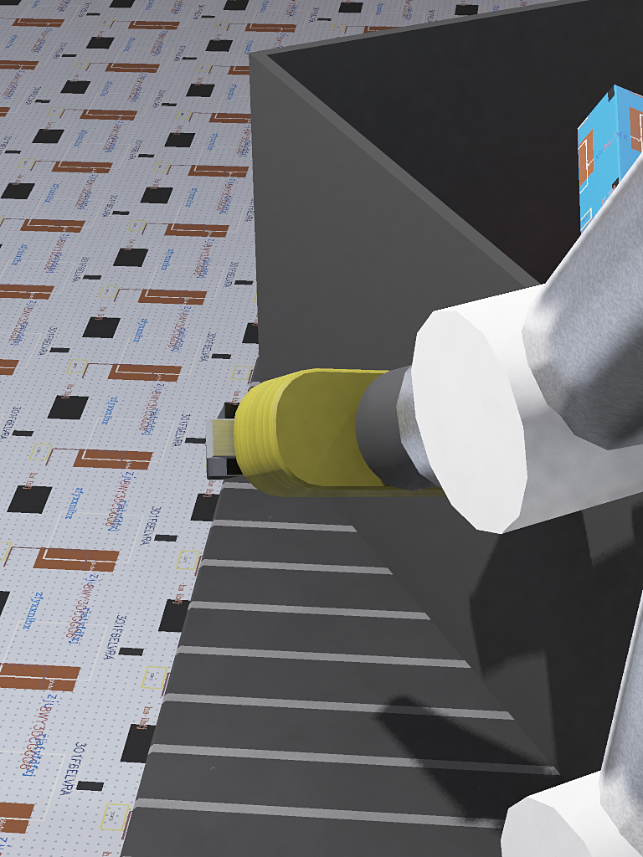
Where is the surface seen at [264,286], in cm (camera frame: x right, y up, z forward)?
(-3.2, 7.8, 115.5)

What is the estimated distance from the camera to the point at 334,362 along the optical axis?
3.546 feet

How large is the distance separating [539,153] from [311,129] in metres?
0.202

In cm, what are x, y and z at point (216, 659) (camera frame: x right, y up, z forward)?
(-5.1, -11.1, 101.1)

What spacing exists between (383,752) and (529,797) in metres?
0.286

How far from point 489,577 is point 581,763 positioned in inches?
3.85

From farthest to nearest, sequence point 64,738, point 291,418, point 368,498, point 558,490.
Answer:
point 64,738 > point 368,498 > point 291,418 > point 558,490

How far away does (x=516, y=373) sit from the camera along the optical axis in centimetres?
66.4

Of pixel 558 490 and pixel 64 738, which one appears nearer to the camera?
pixel 558 490

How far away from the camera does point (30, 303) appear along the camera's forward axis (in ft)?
8.915

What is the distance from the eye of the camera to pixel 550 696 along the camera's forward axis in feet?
3.036

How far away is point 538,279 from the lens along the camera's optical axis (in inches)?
48.68

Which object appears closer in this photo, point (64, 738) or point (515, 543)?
point (515, 543)

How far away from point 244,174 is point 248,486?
1.959 metres

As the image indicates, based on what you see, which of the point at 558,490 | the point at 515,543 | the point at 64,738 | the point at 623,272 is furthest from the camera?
the point at 64,738

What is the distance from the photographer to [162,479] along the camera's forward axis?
2.343 m

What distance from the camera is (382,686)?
3.252 ft

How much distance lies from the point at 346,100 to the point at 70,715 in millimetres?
998

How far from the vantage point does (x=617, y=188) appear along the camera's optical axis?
1.971 feet

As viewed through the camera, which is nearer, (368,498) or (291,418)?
(291,418)

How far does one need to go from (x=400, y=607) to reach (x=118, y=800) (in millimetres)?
893

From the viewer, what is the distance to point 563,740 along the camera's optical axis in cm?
92.3

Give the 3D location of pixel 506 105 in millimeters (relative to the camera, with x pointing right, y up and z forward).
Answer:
(103, 180, 1170)
